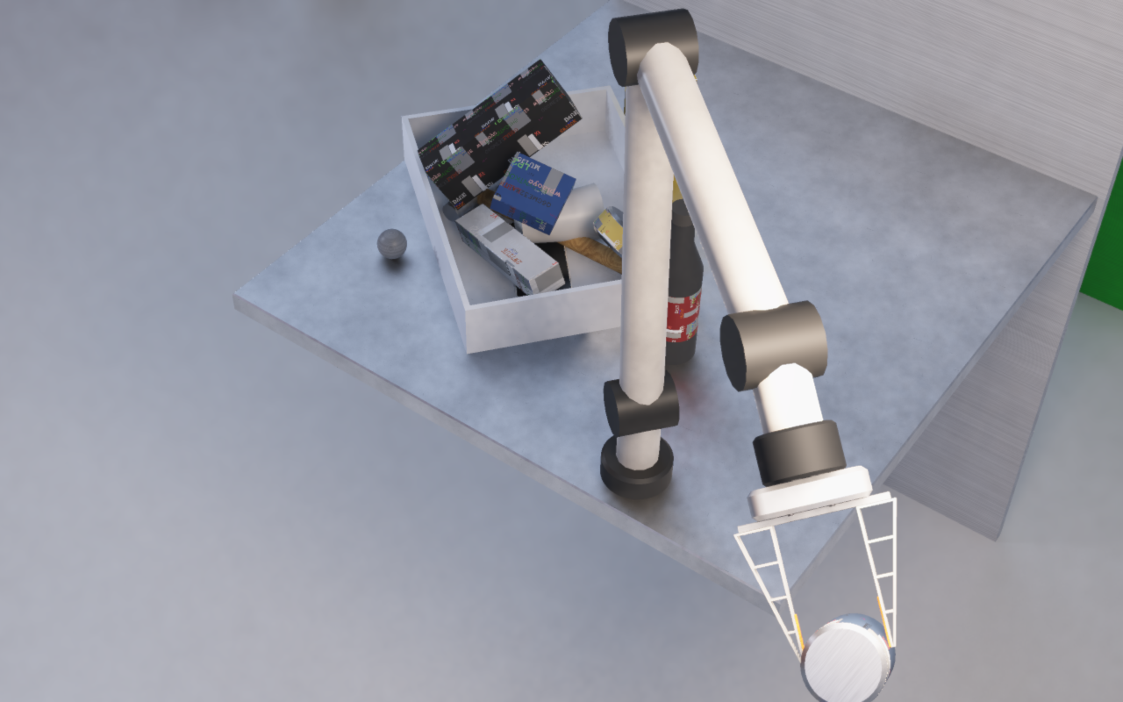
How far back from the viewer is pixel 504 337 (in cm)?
207.4

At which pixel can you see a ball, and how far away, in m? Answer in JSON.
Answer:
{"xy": [391, 243], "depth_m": 2.171}

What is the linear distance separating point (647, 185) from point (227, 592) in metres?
1.40

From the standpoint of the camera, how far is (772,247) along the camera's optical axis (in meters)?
2.23

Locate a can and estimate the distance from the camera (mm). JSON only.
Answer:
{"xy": [847, 660], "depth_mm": 1265}

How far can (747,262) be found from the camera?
1.38 meters

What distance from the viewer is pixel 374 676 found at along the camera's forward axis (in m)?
2.64

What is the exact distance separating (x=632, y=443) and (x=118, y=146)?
2.07m

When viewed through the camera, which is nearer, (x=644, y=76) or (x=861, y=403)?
(x=644, y=76)

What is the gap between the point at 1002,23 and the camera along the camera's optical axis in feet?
7.37

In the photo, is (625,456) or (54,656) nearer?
(625,456)

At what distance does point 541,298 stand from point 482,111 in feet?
1.02

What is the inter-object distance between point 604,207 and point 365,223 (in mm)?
327

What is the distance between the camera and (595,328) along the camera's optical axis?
2.11m

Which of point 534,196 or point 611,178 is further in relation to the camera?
point 611,178

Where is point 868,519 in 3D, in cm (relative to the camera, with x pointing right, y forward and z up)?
(53.2, 288.2, -29.1)

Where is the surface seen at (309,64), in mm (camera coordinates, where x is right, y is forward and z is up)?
(-577, 3799, 655)

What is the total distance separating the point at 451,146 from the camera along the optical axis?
2.19 metres

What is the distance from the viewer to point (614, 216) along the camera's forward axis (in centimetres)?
210.2
